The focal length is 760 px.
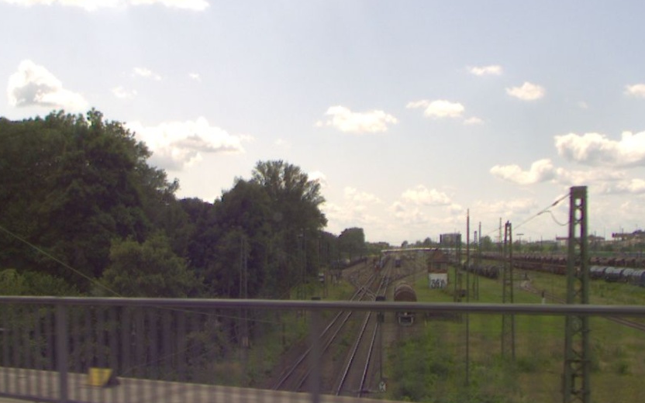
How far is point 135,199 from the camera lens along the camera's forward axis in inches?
2819

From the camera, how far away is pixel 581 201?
21224 mm

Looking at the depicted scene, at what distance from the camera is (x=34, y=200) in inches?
2584

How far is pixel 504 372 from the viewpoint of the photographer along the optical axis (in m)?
54.9

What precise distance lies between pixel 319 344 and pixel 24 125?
222 ft

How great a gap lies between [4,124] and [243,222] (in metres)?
25.3

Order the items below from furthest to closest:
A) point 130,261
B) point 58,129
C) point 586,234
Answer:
point 58,129 > point 130,261 > point 586,234

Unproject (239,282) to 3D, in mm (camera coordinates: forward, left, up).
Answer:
(77119, 8654, -7919)

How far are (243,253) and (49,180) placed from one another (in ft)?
66.7

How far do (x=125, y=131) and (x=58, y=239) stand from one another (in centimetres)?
2015

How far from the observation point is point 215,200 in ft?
259

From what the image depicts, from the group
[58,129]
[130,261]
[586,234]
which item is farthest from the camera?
[58,129]

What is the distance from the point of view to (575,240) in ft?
69.1

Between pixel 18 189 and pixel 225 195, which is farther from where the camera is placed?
pixel 225 195

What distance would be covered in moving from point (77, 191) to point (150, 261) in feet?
53.8

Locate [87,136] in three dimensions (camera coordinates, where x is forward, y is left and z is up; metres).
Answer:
(64.77, 20.48, 5.47)

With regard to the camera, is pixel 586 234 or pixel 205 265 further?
pixel 205 265

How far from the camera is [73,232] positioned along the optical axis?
2439 inches

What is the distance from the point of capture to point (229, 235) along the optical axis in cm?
7447

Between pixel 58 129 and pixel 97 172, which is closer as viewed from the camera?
pixel 97 172

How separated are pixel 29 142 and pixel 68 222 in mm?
10262

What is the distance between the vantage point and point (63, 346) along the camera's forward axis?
6024mm

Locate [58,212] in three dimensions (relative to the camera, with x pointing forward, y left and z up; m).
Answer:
(61.67, 22.13, -0.81)
